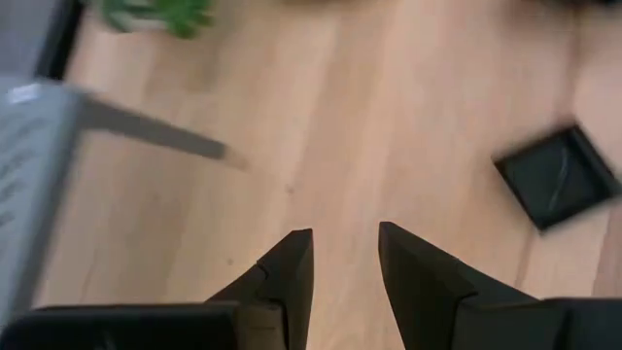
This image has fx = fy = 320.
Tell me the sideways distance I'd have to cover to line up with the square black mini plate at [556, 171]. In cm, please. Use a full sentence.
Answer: The arm's lateral step to align the jaws with the square black mini plate at [556, 171] is 16.9 cm to the right.
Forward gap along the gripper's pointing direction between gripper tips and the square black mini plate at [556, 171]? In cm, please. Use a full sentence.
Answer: Projected onto the approach axis, the distance from the fingertips to the square black mini plate at [556, 171] comes to 12.2 cm.
